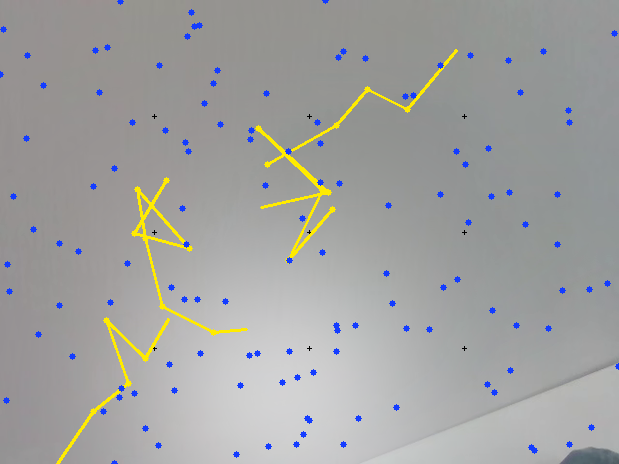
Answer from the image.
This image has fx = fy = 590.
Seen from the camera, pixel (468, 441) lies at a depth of 58.2 centimeters.
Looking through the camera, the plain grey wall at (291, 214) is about 41.6 centimeters away.
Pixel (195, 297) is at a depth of 40.0 centimeters.
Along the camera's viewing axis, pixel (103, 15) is 31.8 centimeters out.
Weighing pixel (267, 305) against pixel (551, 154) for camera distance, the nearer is pixel (267, 305).
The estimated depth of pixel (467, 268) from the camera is 52.9 centimeters.
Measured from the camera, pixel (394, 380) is 53.1 centimeters away.
